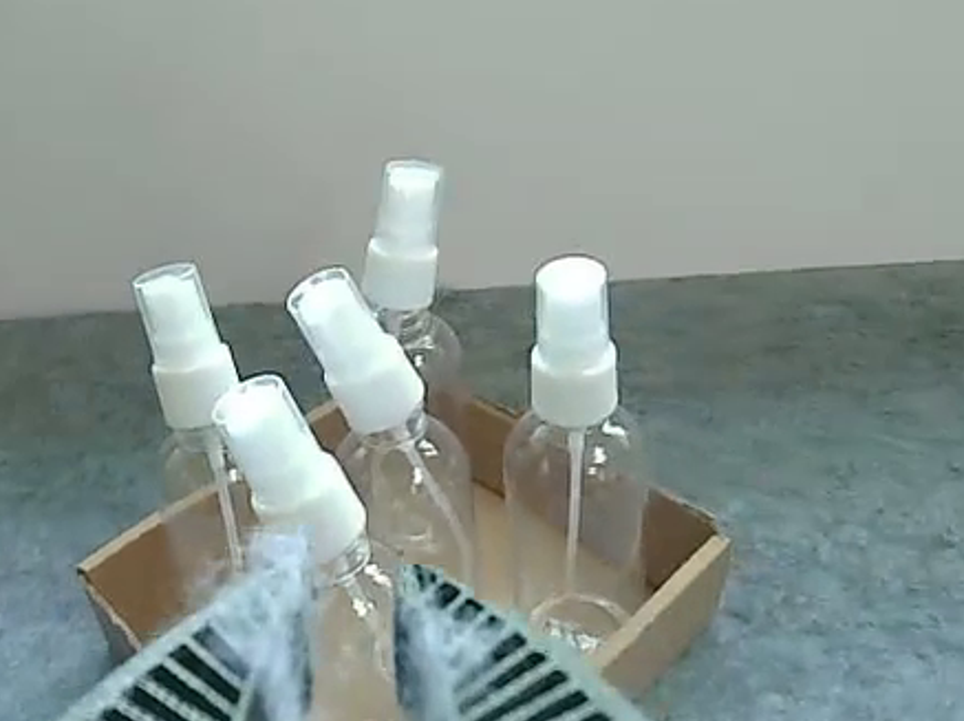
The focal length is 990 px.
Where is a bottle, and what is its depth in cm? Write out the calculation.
Position in the image: (572, 468)
Edge pixels: (504, 461), (640, 448)
Apparent size = √((640 − 504)² + (461 − 448)²) = 137 px
Actual size ≈ 4.0 cm
Distance from the camera = focal length × actual size ÷ apparent size = 990 × 4.0 ÷ 137 = 28.9 cm
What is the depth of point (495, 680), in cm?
10.3
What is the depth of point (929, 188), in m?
0.461
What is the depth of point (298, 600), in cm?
11.1
